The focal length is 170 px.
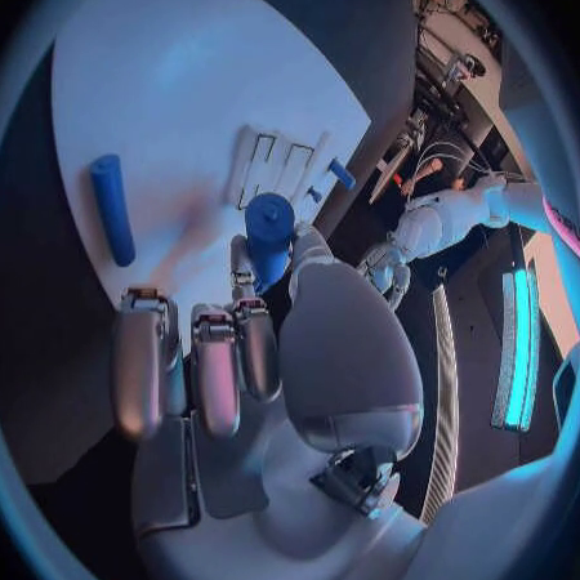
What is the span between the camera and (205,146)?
0.088m

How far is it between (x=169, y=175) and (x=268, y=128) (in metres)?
0.082

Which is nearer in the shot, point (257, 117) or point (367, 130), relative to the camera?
point (257, 117)

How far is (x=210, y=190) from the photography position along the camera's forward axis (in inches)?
4.60

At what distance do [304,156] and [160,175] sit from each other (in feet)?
0.410

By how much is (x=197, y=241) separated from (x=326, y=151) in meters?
0.192

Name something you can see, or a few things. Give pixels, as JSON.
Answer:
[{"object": "board", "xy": [168, 96]}, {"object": "blue peg", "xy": [112, 206]}]

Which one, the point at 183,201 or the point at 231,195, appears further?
the point at 231,195

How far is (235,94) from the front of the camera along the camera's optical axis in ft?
0.252

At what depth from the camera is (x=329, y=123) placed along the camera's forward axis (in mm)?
168

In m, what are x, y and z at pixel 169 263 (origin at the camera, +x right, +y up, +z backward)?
(-0.104, 0.018, -0.128)

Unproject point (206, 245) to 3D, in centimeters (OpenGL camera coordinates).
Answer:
(-8.2, 3.5, -15.7)

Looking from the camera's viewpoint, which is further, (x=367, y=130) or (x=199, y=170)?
(x=367, y=130)

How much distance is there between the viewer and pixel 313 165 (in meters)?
0.205

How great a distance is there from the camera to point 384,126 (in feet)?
1.070

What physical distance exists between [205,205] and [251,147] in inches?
2.05

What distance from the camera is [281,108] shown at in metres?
0.110

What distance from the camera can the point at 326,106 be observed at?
143 mm
